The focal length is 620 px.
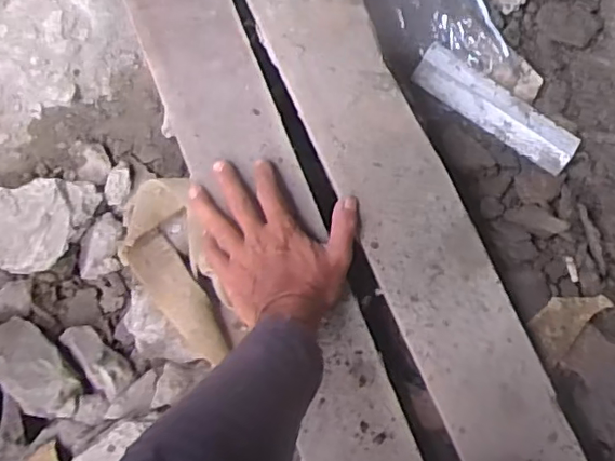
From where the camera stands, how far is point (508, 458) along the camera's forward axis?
633mm

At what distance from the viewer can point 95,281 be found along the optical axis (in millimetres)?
793

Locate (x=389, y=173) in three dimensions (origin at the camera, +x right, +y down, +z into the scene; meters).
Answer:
(0.086, -0.060, 0.635)

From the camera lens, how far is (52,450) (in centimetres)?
73.8

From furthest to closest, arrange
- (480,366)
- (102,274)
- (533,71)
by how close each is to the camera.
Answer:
(102,274)
(533,71)
(480,366)

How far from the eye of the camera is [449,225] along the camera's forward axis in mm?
632

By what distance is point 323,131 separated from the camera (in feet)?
2.095

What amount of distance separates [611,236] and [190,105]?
1.597 ft

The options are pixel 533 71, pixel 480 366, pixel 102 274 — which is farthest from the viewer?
pixel 102 274

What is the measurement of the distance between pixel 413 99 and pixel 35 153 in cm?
47.5

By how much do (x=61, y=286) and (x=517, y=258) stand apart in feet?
1.780

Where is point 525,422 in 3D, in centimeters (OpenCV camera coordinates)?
(21.9, 18.9, 63.1)

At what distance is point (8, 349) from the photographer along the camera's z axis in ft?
2.546

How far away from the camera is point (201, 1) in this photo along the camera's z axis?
0.658 m

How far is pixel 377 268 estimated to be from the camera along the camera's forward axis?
2.094ft

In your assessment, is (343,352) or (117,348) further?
(117,348)

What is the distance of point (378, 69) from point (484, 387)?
342 millimetres

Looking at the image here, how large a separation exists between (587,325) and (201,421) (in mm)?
431

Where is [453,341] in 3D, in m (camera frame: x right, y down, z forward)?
(0.149, 0.110, 0.633)

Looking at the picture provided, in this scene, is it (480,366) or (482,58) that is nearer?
(480,366)

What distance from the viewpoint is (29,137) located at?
2.641 feet

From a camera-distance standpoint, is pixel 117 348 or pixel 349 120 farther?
pixel 117 348

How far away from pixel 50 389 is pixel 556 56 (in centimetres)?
70.0
